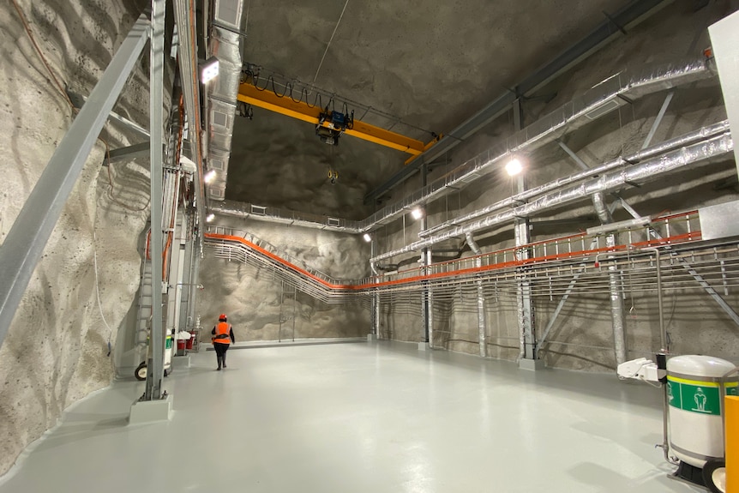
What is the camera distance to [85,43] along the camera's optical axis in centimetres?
371

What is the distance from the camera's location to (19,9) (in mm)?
2596

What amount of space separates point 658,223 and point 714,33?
463cm

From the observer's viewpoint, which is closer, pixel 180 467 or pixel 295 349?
pixel 180 467

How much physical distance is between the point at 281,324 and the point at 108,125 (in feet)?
33.5

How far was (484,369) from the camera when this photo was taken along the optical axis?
7.50 metres

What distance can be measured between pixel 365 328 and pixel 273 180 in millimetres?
8088

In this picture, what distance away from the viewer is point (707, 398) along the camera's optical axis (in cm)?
249

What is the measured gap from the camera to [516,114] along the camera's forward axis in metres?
9.15

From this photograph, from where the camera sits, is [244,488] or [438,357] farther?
[438,357]

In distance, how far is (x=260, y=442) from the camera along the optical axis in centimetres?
331

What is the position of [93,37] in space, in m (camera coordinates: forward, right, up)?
(3.84, -3.25, 2.47)

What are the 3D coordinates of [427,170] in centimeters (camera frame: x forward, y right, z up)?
(1340, 239, 315)

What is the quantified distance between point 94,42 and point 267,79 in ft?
19.7

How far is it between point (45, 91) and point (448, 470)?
194 inches

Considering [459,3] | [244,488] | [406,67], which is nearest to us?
[244,488]

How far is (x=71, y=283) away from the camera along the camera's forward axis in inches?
145

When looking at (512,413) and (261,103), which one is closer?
(512,413)

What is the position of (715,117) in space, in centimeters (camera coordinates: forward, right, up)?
(565, 601, 224)

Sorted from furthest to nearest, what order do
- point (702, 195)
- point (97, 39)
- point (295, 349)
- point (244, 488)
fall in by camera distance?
point (295, 349), point (702, 195), point (97, 39), point (244, 488)

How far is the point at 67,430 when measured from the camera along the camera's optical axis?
3629 mm

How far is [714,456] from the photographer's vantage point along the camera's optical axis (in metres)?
2.44

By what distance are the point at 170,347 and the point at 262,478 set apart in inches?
185
